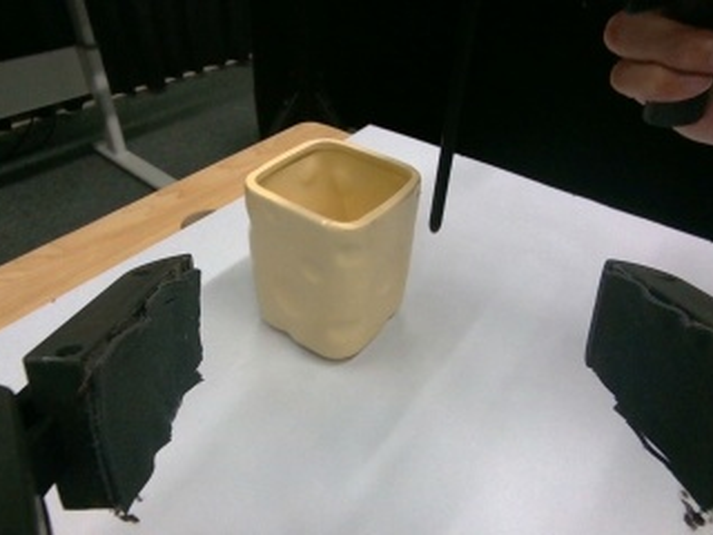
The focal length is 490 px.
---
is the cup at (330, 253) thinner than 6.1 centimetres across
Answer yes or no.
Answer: no
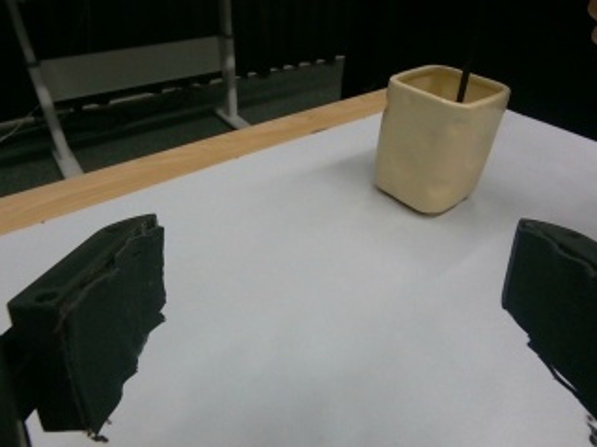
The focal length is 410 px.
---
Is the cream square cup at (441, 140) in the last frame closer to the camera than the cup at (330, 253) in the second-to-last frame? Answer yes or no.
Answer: no
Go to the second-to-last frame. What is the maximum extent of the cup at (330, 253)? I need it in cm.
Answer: 14 centimetres
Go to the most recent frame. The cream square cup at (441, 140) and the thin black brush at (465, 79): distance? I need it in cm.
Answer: 6 centimetres
